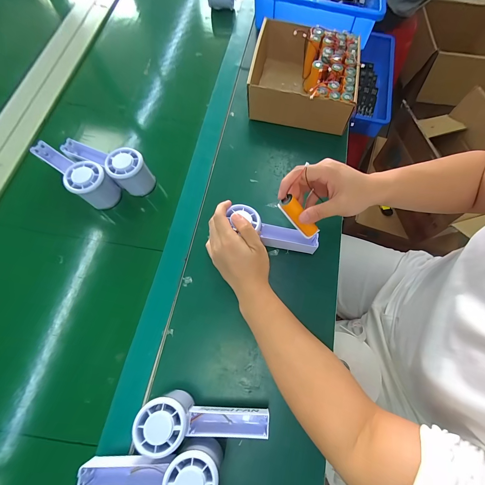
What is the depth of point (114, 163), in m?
0.384
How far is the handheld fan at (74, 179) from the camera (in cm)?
39.9
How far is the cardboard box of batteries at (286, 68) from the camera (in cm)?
46.4
